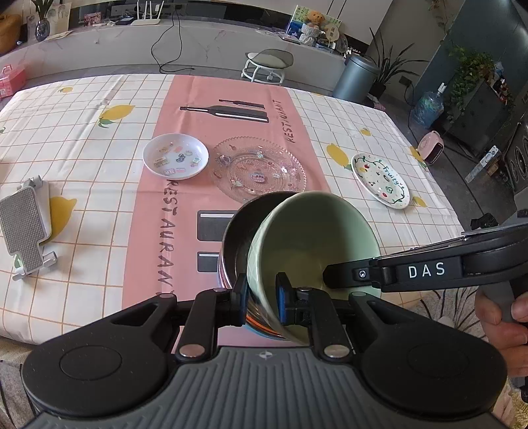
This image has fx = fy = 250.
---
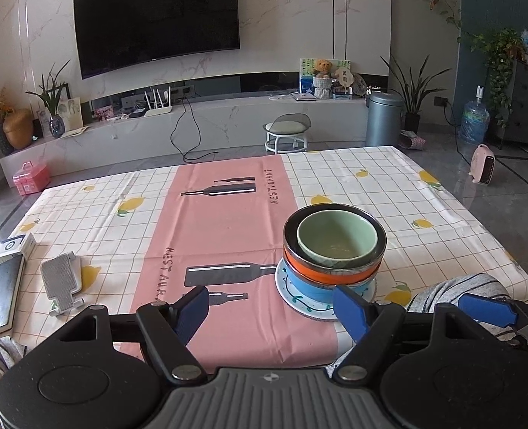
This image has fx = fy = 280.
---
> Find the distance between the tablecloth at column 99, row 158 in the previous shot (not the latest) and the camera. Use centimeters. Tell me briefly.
About 30.3 cm from the camera.
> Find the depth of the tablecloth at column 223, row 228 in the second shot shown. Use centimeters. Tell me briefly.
Approximately 53.2 cm.
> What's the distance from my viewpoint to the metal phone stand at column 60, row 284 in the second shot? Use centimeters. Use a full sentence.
The camera is 36.9 cm from the metal phone stand at column 60, row 284 in the second shot.
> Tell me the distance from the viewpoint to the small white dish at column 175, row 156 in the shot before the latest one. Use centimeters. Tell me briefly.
Depth: 33.9 cm.
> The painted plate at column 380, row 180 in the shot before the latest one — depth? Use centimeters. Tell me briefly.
45.2 cm or so.
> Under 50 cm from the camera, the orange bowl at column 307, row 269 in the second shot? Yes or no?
yes
